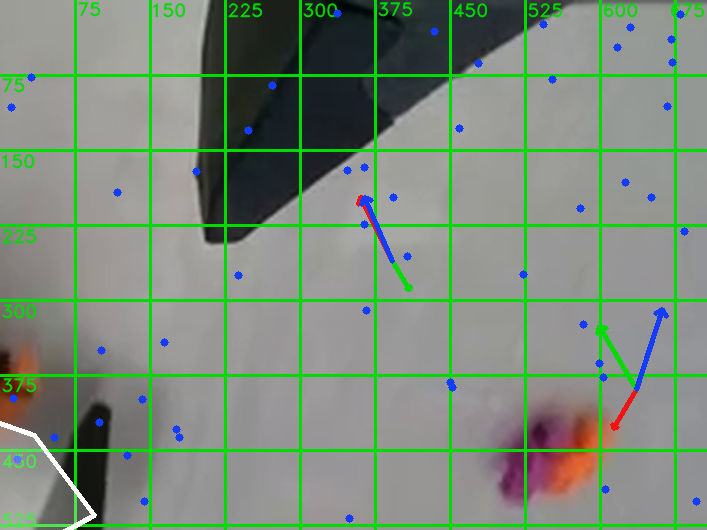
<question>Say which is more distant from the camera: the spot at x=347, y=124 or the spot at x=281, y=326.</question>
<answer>It would be the spot at x=281, y=326.</answer>
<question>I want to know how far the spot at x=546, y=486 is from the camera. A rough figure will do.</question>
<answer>It's 379mm away.</answer>
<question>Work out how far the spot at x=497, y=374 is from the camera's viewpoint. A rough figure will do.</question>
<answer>366mm, roughly.</answer>
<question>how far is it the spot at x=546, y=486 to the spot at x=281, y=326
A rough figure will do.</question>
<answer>roughly 124mm</answer>
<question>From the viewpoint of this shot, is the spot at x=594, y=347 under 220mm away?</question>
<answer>no</answer>
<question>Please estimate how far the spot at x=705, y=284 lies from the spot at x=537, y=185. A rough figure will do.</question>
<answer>Best guess: 81mm.</answer>
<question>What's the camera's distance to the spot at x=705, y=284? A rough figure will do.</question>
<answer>I'd estimate 363mm.</answer>
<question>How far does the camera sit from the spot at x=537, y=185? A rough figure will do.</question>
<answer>Approximately 324mm.</answer>
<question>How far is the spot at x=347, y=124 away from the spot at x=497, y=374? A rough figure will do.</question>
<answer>Looks like 294mm.</answer>
